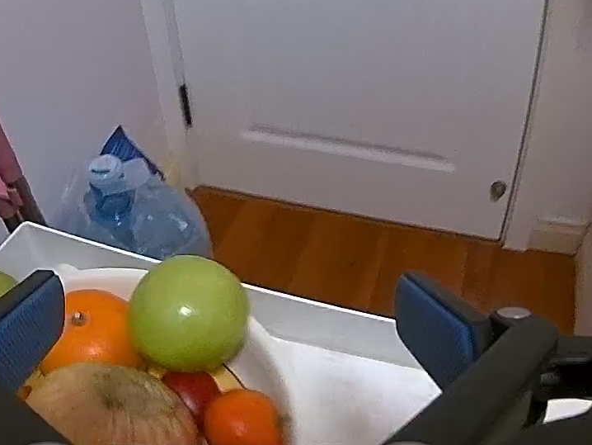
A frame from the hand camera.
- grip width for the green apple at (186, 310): 0.053 m
